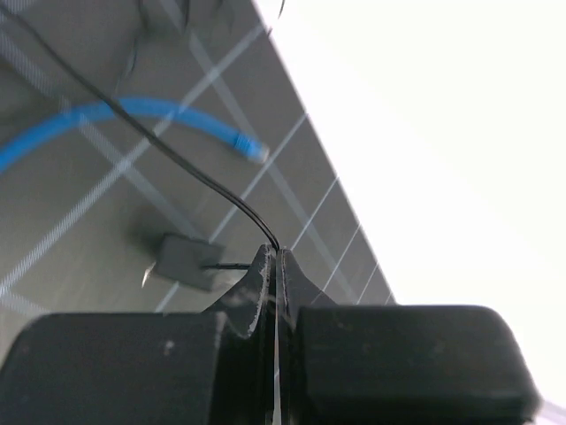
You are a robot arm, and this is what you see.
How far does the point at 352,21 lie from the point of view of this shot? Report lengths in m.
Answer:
The depth is 0.294 m.
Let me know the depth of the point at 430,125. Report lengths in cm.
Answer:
It's 33.7 cm away.
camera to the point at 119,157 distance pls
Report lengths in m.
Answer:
Roughly 0.244 m from the viewpoint.
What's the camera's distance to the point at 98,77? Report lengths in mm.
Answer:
Depth: 226 mm.
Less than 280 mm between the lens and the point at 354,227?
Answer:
no
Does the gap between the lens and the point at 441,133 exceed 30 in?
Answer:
no
